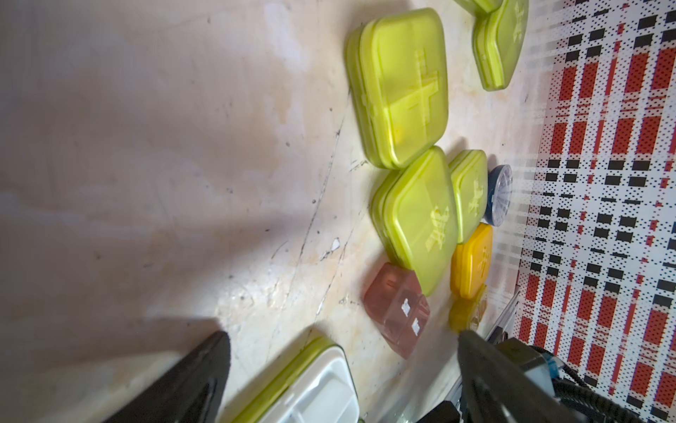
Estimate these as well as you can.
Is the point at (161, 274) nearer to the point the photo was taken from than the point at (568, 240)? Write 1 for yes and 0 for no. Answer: 1
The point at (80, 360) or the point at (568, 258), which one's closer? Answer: point at (80, 360)
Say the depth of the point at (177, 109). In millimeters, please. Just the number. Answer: 76
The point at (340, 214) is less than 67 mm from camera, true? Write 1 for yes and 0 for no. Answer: 0
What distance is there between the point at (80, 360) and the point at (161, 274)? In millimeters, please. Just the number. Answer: 28
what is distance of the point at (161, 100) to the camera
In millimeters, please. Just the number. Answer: 73
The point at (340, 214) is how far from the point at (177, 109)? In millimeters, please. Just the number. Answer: 84
